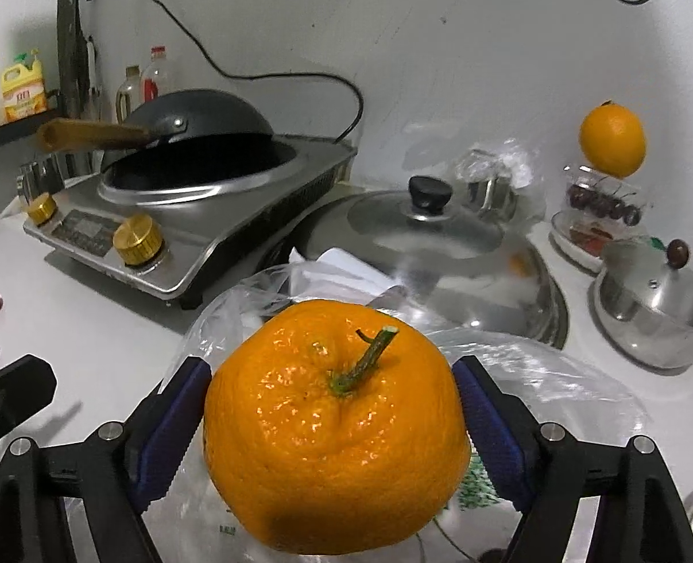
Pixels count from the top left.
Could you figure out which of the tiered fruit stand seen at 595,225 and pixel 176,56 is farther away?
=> pixel 176,56
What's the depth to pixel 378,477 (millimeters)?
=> ~76 millimeters
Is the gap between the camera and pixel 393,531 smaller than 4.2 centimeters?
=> nope
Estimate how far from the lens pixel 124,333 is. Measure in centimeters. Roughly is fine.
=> ~27 centimeters
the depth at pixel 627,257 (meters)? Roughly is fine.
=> ~0.27 meters
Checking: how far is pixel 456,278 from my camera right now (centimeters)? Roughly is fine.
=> ~28 centimeters
